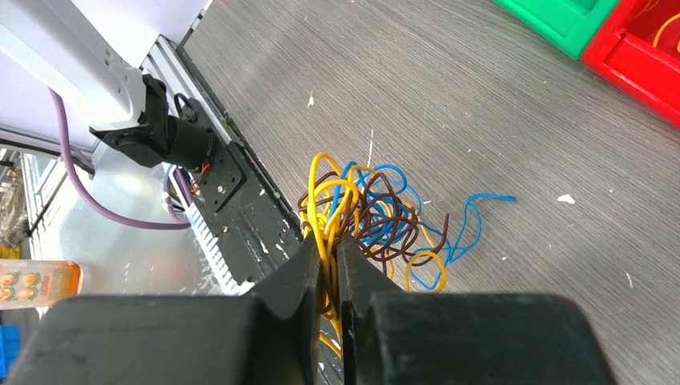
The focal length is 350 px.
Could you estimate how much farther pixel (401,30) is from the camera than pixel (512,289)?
3.9in
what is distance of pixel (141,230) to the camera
21.9in
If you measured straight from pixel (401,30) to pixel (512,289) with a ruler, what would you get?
10.8in
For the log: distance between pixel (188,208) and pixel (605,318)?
19.0in
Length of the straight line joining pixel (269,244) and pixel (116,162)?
17.1in
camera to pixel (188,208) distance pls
19.7in
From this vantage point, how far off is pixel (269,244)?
16.0in
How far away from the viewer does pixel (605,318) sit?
9.1in
